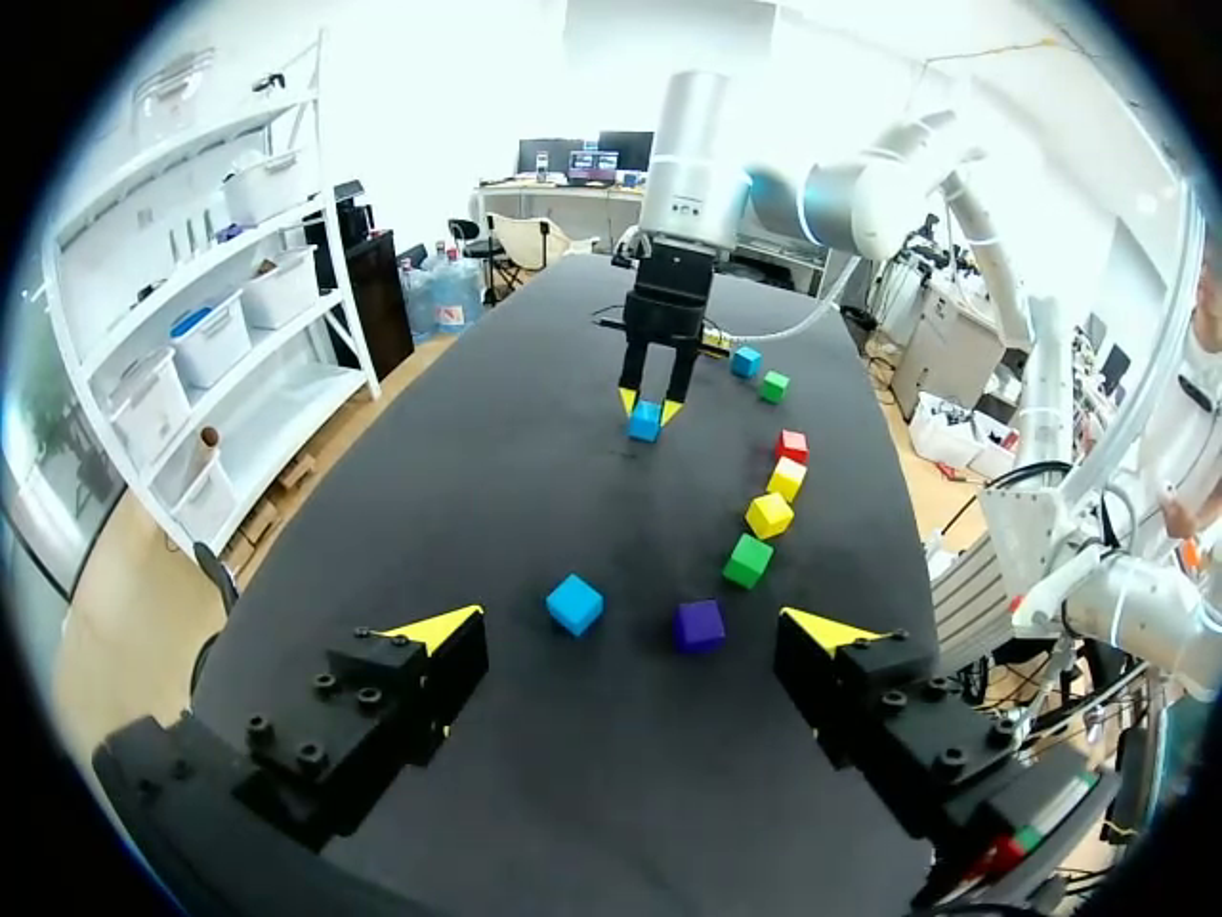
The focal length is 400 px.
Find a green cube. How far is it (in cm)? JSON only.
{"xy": [749, 562], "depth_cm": 31.5}
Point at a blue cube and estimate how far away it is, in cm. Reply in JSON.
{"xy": [575, 602], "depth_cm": 28.1}
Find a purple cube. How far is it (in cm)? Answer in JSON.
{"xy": [697, 619], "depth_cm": 27.7}
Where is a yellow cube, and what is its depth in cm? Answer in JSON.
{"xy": [770, 514], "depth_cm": 35.0}
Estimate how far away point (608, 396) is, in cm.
50.0
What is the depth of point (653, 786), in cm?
21.2
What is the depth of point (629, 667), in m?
0.276
